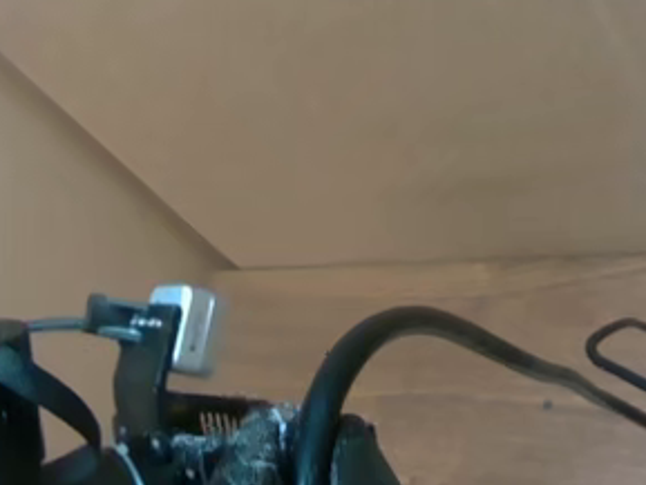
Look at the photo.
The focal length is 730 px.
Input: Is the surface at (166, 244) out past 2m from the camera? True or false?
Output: false
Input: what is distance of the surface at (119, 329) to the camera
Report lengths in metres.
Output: Roughly 0.365m from the viewpoint.
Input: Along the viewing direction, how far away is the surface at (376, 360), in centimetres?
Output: 86.7cm from the camera.
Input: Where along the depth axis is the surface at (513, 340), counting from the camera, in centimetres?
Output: I'd estimate 76.6cm.
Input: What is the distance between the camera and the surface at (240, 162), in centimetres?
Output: Close to 87.2cm.
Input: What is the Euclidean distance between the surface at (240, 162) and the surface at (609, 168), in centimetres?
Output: Around 42.2cm.
